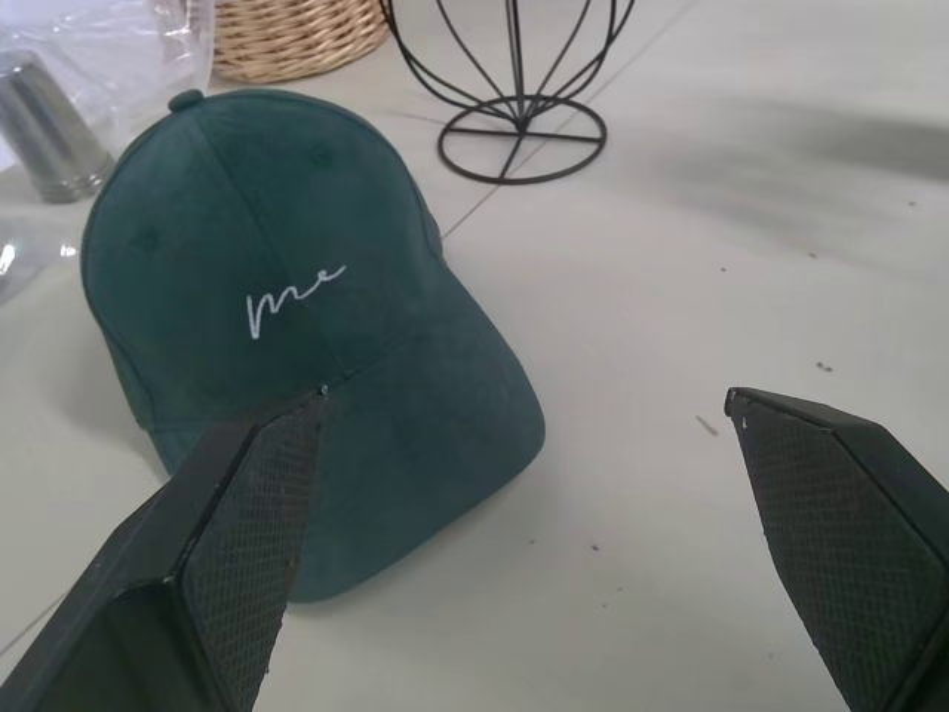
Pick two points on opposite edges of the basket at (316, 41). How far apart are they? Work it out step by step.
Real size ≈ 14.3 cm
Endpoints: (215, 41), (381, 41)
Apparent size = 381 - 215 = 166 px
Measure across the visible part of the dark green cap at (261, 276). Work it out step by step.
Real size ≈ 17.0 cm
Endpoints: (169, 117), (417, 545)
Apparent size = √((417 - 169)² + (545 - 117)²) = 495 px
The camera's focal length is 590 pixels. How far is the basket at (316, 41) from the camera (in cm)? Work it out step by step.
Depth = focal length × real size / apparent size = 590 × 14.3 / 166 = 50.8 cm
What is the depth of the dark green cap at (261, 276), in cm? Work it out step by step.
Depth = focal length × real size / apparent size = 590 × 17.0 / 495 = 20.3 cm
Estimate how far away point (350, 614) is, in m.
0.186
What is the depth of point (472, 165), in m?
0.381
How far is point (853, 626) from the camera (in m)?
0.070
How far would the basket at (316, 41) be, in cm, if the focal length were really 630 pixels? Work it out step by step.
Depth = focal length × real size / apparent size = 630 × 14.3 / 166 = 54.3 cm
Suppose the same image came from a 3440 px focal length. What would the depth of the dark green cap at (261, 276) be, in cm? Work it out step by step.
Depth = focal length × real size / apparent size = 3440 × 17.0 / 495 = 118.1 cm
